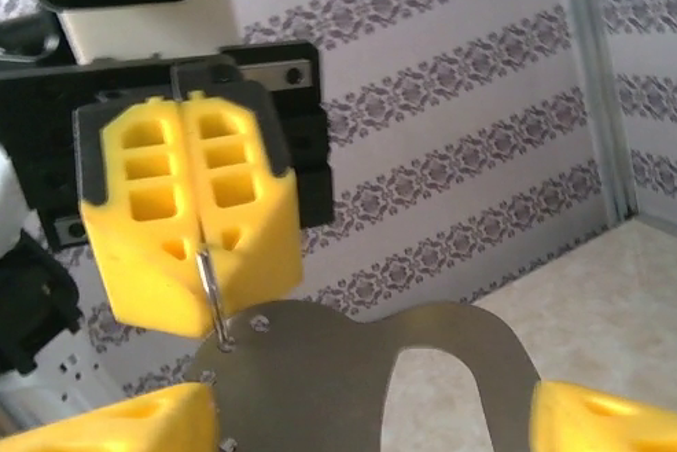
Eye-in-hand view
* **the grey metal plate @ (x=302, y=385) side relative to gripper (left/right):** left
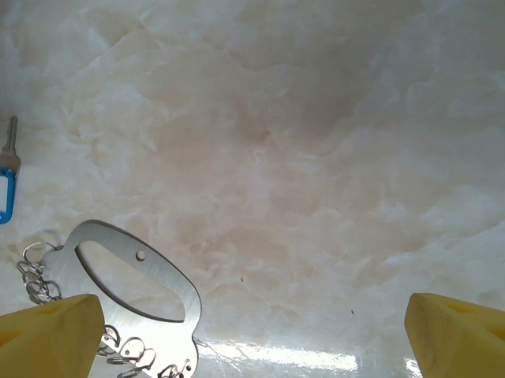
* **the blue-headed key side relative to gripper (left/right):** left
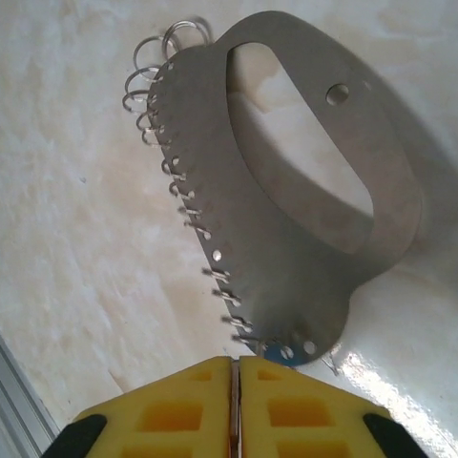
* **the grey metal plate @ (x=294, y=283) side relative to gripper (left/right):** right
